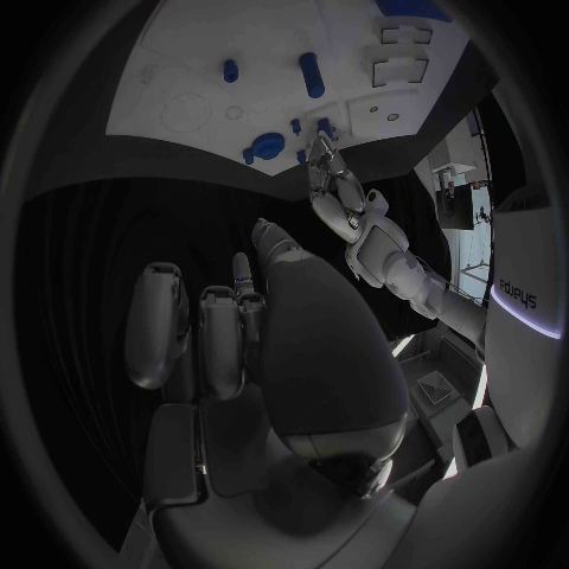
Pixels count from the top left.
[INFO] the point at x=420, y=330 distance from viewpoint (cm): 115.4
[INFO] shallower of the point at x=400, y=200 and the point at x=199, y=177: point at x=199, y=177
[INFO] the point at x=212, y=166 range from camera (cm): 28.2
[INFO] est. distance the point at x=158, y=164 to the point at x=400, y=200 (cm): 153.1
